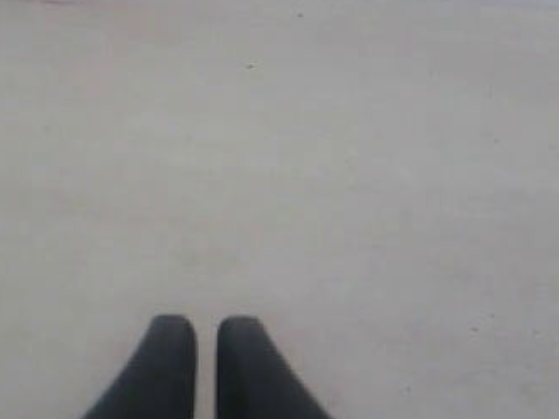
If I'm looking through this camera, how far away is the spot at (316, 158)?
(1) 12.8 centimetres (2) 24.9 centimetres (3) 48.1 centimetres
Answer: 3
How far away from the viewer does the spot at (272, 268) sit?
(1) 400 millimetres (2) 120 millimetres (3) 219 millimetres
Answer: 1
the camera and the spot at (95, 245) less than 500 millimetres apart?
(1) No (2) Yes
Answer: 2
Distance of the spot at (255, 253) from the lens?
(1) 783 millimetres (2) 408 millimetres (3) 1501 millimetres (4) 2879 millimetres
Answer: 2
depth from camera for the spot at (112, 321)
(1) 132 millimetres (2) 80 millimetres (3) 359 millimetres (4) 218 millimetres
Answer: 3
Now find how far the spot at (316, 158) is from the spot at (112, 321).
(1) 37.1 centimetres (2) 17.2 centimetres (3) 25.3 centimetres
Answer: 2
